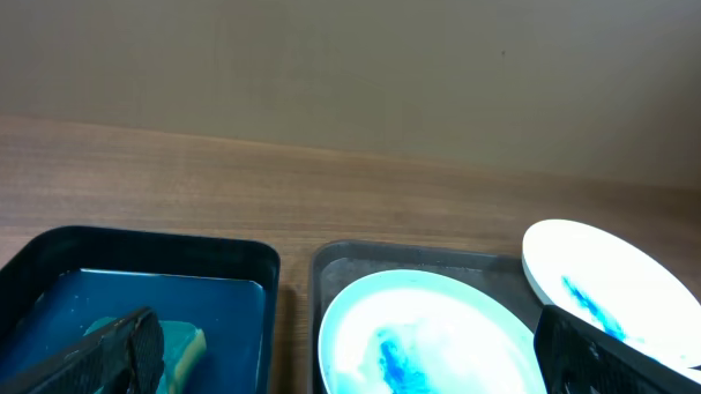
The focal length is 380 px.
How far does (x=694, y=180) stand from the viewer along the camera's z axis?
2.605 ft

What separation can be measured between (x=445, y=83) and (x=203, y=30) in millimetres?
359

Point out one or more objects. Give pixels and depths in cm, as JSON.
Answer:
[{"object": "sponge", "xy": [186, 343], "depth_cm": 23.6}]

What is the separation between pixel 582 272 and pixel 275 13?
1.626 feet

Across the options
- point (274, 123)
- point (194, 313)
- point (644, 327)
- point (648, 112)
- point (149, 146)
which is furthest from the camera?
point (648, 112)

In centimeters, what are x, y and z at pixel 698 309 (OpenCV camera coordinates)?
(35.1, 11.3, 37.6)

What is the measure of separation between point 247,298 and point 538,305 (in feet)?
0.937

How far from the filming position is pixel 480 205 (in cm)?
55.1

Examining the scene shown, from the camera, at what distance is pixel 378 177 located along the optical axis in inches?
22.23

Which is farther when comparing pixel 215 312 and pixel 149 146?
pixel 149 146

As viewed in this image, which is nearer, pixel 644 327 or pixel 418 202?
pixel 644 327

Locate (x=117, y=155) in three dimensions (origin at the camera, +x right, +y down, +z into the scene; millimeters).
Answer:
(-300, -53, 478)

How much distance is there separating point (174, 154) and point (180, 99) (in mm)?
86

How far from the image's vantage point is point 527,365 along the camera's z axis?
298 millimetres

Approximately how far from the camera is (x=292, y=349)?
28.4cm

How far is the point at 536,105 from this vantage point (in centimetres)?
63.5

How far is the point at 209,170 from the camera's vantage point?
488 millimetres

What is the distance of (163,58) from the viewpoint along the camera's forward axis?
0.504m
